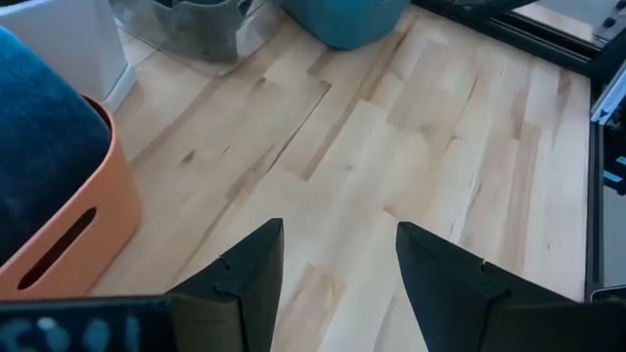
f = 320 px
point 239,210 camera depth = 33.0 cm
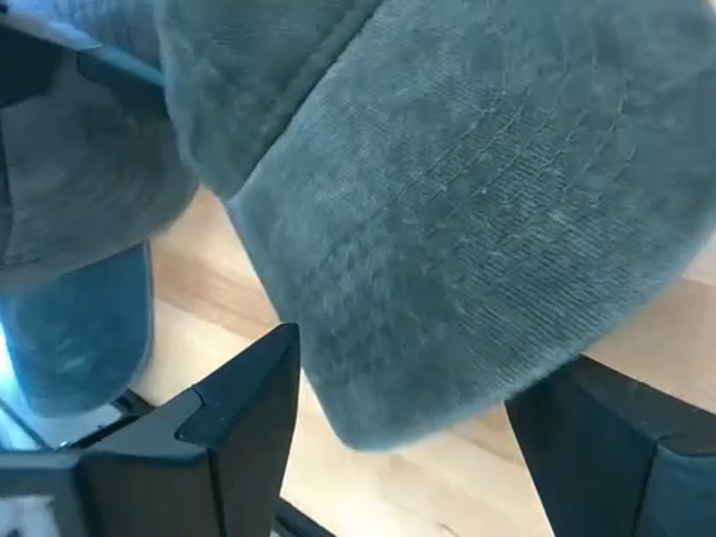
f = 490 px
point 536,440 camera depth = 9.0 cm
